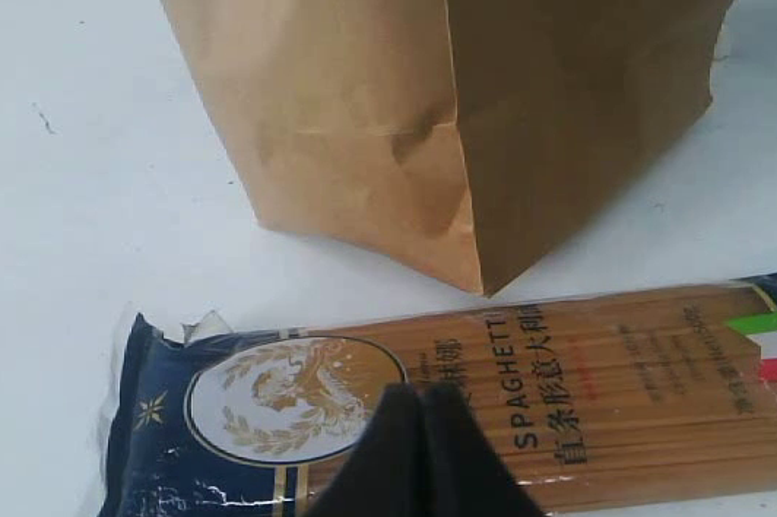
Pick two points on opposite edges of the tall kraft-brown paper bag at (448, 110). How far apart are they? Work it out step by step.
Physical size ≈ 21.6 cm
Endpoints: (208, 110), (703, 110)
Apparent size = 703 - 208 = 495 px
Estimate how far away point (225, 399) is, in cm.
22.9
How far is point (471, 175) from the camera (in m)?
0.22
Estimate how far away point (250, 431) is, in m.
0.22
